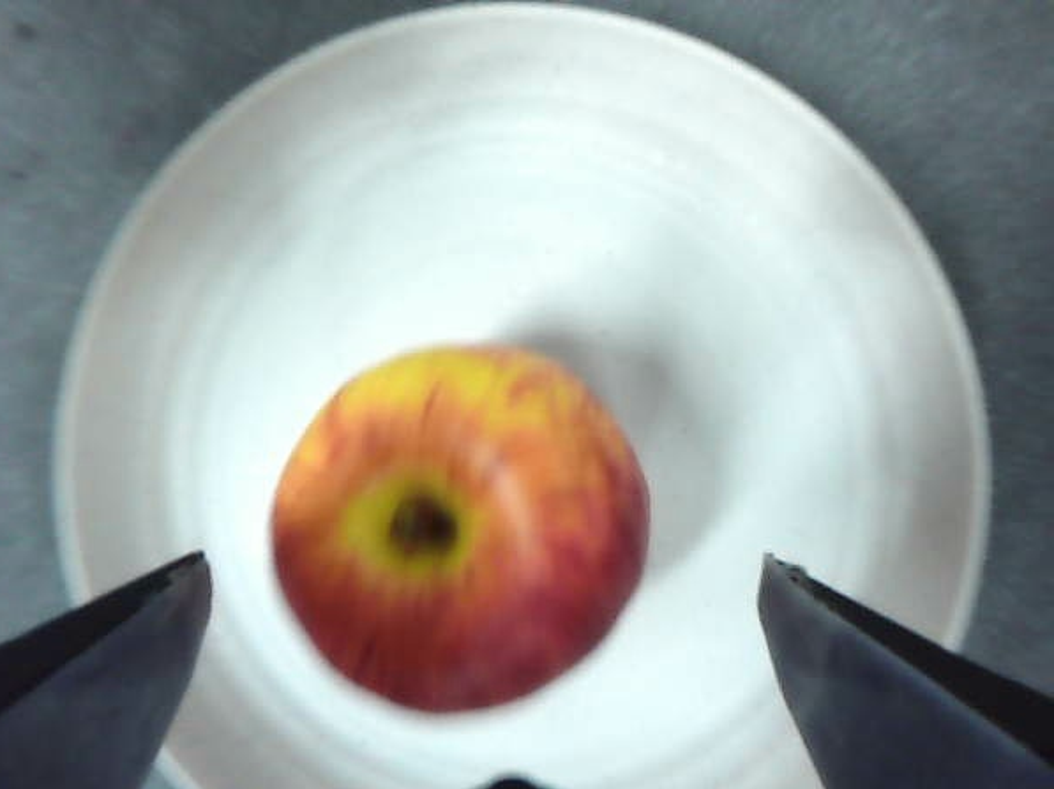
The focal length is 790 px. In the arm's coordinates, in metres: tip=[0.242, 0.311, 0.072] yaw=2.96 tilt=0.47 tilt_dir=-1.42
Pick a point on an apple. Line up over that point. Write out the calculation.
Apple: at (459, 521)
Going straight down, the gripper lands at: (502, 574)
Error right in the image ≈ -0.007 m
Error up in the image ≈ 0.009 m
Image right, in the arm's axes = (cos(yaw), sin(yaw)) = (cos(2.96), sin(2.96)) = (-0.984, 0.181)
Image up, in the arm's axes = (-sin(yaw), cos(yaw)) = (-0.181, -0.984)
Move = error right * image right + error up * image up = -0.007 * (-0.984, 0.181) + 0.009 * (-0.181, -0.984) = (0.005, -0.010) m
Goal = tip + move = (0.242, 0.311) + (0.005, -0.010) = (0.247, 0.301) m
Length of the move = sqrt(0.005^2 + (-0.010)^2) = 0.011 m
Lined up already (within 0.02 m)? 0.011 < 0.02, so yes
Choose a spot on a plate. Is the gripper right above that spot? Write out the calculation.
Plate: at (572, 184)
Going straight down, the gripper lands at: (502, 574)
Error right in the image ≈ 0.007 m
Error up in the image ≈ 0.087 m
Image right, in the arm's axes = (cos(yaw), sin(yaw)) = (cos(2.96), sin(2.96)) = (-0.984, 0.181)
Image up, in the arm's axes = (-sin(yaw), cos(yaw)) = (-0.181, -0.984)
Move = error right * image right + error up * image up = 0.007 * (-0.984, 0.181) + 0.087 * (-0.181, -0.984) = (-0.023, -0.084) m
Goal = tip + move = (0.242, 0.311) + (-0.023, -0.084) = (0.219, 0.227) m
Length of the move = sqrt((-0.023)^2 + (-0.084)^2) = 0.087 m
Lined up (within 0.02 m)? 0.087 >= 0.02, so no
